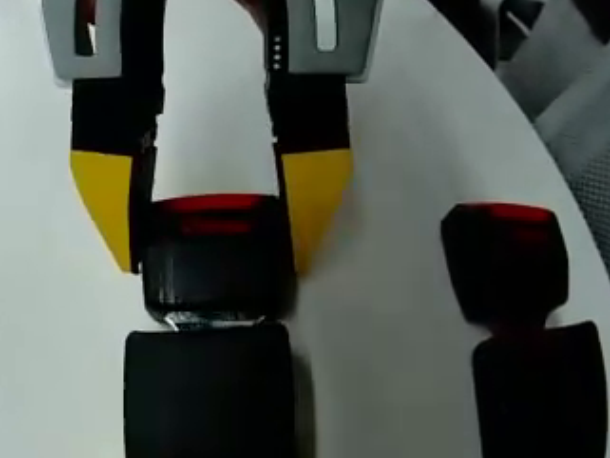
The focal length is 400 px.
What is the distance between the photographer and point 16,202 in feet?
0.533

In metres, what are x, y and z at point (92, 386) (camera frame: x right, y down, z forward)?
(-0.076, 0.057, 0.123)

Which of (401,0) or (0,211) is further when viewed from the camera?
(401,0)

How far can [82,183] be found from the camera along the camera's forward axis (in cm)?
11.0

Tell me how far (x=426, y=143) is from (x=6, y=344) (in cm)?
21.9

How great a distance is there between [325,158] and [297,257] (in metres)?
0.037

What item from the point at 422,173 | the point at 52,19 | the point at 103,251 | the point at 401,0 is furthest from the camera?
the point at 401,0

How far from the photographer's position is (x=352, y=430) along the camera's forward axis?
12.7cm

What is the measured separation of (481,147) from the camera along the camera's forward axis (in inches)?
8.13

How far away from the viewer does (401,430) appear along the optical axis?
12.9 cm

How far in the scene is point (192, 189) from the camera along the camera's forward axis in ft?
0.568

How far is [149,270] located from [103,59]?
6.9cm

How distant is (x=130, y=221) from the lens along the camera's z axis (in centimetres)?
11.9

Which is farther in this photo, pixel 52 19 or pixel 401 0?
pixel 401 0

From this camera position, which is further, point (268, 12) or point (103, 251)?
point (103, 251)

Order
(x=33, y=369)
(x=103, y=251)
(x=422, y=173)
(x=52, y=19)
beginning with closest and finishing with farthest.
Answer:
1. (x=52, y=19)
2. (x=33, y=369)
3. (x=103, y=251)
4. (x=422, y=173)

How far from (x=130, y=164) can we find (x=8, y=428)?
0.113 meters

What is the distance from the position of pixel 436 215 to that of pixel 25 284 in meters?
0.185

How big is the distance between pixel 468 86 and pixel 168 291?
0.221 meters

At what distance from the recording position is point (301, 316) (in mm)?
147

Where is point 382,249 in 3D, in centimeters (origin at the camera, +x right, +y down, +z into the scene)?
(3.3, 0.8, 16.6)

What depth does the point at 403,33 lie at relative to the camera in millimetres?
262

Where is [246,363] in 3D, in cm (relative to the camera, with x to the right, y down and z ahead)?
(-1.5, 3.6, 10.1)
